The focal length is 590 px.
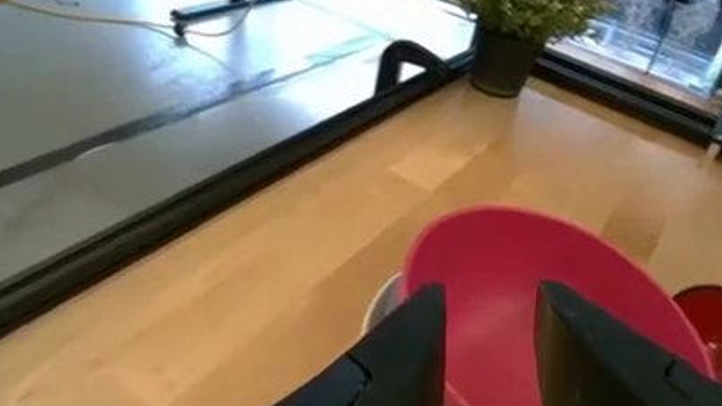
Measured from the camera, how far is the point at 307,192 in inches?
18.86

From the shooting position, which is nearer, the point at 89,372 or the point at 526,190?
the point at 89,372

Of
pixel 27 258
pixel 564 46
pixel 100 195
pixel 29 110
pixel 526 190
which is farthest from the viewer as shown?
pixel 29 110

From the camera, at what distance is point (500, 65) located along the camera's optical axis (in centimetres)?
65.2

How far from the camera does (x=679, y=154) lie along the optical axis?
63.7 centimetres

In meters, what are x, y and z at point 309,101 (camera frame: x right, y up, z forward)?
(-0.192, 0.397, 2.337)

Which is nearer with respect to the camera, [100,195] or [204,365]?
[204,365]

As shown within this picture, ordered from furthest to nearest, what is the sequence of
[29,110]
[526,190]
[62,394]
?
[29,110]
[526,190]
[62,394]

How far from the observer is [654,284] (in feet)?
0.911

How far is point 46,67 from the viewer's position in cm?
222.9

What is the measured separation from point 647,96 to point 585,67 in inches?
3.58

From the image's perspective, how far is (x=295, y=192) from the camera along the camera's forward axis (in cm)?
47.7

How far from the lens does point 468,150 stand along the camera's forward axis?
22.46 inches

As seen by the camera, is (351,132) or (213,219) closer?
(213,219)

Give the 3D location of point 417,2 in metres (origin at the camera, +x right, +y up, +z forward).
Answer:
(0.348, 1.195, 3.465)

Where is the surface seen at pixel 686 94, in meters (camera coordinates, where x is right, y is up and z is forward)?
(0.444, 0.148, 0.744)

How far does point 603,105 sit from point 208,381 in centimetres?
59.1

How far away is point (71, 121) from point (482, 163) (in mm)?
1762

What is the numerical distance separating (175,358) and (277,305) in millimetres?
67

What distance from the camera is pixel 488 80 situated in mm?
673

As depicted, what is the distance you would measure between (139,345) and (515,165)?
14.52 inches

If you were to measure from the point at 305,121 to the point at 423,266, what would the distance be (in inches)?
77.75

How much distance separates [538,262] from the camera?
30.9 centimetres
